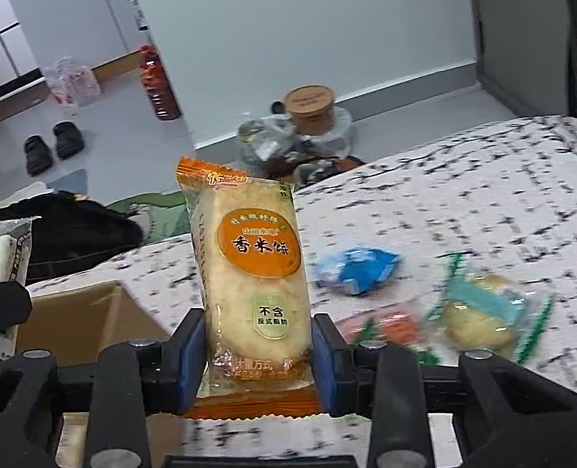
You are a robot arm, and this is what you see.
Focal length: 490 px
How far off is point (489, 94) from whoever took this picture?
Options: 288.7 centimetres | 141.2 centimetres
141.2 centimetres
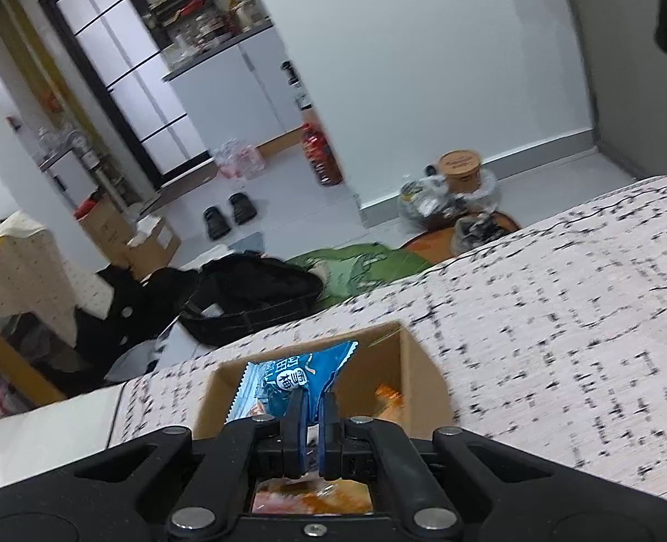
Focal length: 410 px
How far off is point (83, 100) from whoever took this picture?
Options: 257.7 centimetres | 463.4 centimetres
257.7 centimetres
